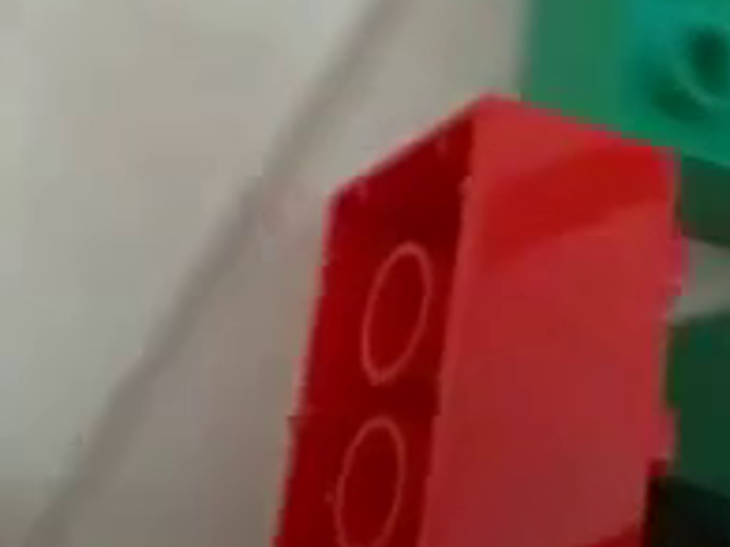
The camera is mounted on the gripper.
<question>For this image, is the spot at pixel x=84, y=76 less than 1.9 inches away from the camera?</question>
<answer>No.</answer>
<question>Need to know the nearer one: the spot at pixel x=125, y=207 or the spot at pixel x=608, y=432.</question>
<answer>spot at pixel x=608, y=432</answer>
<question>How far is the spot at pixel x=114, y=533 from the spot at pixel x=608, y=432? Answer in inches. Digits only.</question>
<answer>1.8</answer>
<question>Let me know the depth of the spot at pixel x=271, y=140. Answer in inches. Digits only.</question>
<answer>5.0</answer>
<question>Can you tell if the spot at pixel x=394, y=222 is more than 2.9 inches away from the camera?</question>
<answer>Yes.</answer>
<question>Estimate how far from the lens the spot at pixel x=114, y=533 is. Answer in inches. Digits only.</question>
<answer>4.4</answer>
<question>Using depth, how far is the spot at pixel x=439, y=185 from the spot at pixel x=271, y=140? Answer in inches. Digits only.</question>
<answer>1.1</answer>
